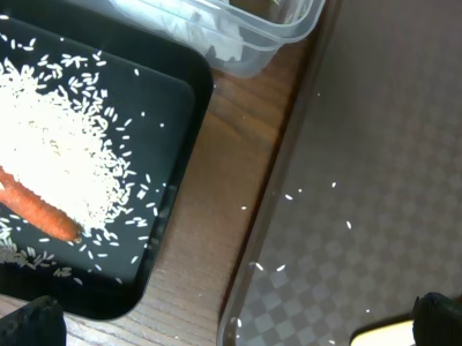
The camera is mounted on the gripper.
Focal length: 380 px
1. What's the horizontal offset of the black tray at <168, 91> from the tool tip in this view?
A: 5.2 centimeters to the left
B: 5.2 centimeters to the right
A: 5.2 centimeters to the left
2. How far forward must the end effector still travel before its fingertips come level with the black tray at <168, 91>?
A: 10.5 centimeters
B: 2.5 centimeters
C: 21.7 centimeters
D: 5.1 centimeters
C: 21.7 centimeters
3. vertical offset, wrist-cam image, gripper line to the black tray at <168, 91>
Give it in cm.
0.9 centimeters up.
